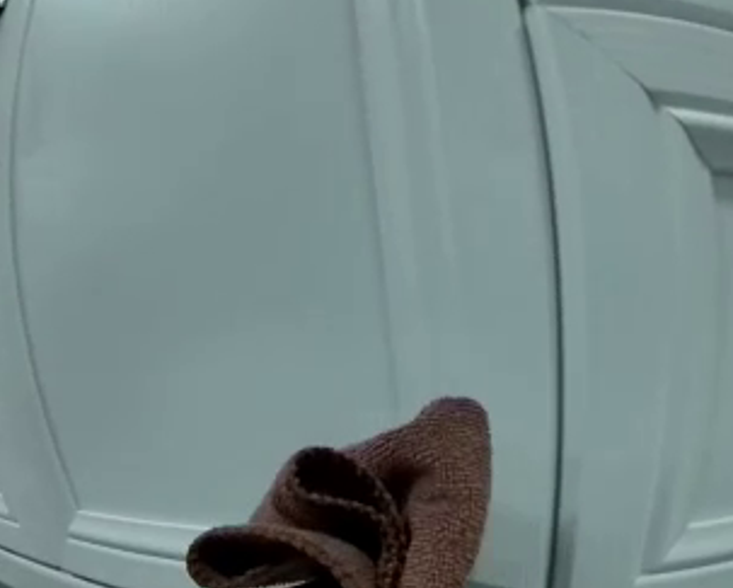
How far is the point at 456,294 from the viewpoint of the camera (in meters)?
0.103

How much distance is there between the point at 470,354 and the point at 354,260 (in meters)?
0.044

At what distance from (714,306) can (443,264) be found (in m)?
0.085

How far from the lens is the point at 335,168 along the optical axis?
0.113 meters

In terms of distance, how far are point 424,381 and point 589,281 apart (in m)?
0.056

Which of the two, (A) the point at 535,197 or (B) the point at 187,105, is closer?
(A) the point at 535,197

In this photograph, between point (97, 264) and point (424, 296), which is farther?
point (97, 264)

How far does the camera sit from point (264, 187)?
11.9 cm

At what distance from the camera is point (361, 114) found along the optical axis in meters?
0.111

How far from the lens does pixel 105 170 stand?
0.450 ft

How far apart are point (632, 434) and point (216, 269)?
14.5 centimetres

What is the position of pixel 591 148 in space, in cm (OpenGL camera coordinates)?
(5.9, 4.3, -9.2)

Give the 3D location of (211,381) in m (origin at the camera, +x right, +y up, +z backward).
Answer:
(-0.056, -0.029, -0.125)

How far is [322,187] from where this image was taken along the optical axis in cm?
11.4

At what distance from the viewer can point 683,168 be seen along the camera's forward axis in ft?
0.277

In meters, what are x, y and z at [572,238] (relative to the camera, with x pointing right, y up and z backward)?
(0.055, 0.018, -0.094)

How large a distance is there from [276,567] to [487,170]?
0.122m

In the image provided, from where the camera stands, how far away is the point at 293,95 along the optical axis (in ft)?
0.383

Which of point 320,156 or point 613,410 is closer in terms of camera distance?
point 613,410

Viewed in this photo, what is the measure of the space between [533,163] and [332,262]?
0.064m

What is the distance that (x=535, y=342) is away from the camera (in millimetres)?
97
